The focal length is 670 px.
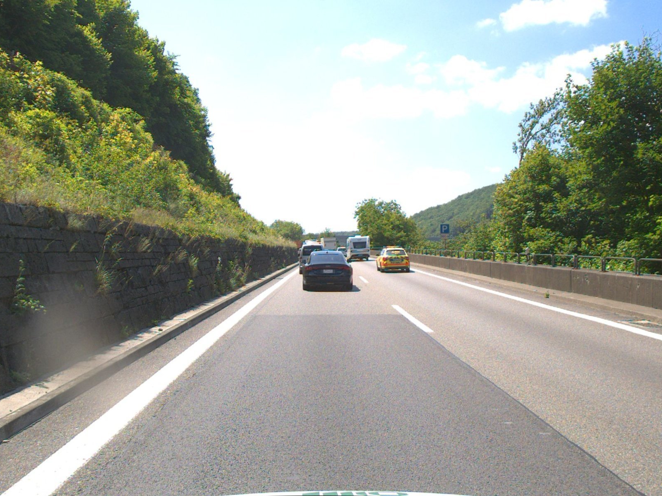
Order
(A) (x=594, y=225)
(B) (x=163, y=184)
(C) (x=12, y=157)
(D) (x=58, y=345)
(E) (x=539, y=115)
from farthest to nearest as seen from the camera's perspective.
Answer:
(E) (x=539, y=115) → (A) (x=594, y=225) → (B) (x=163, y=184) → (C) (x=12, y=157) → (D) (x=58, y=345)

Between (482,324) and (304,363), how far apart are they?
605 centimetres

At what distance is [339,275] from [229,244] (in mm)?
4884

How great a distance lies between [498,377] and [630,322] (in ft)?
23.6

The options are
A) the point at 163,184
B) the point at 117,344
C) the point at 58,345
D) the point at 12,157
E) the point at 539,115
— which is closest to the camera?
the point at 58,345

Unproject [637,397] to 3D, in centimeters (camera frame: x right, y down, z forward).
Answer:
(324, 151, 712)

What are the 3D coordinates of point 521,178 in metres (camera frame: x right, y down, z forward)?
(10.92, -3.81, 38.43)

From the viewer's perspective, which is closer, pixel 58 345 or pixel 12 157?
pixel 58 345

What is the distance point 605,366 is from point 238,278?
1779 centimetres

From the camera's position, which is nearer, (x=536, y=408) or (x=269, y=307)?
(x=536, y=408)

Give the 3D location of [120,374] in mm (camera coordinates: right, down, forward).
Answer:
(-2543, 1463, 8044)

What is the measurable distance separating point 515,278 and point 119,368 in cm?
2087

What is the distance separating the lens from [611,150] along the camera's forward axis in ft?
77.4

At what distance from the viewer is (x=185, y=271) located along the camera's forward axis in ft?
54.0

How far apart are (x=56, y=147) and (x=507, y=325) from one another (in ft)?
32.5

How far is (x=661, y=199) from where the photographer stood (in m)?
21.5

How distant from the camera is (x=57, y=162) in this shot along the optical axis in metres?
13.9

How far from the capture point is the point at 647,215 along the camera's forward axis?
2329 cm

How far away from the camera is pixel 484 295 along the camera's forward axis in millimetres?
21898

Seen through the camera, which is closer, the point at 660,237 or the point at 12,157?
the point at 12,157

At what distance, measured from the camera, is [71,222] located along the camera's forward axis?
943 centimetres

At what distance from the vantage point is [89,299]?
927 cm

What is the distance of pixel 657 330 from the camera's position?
1265cm
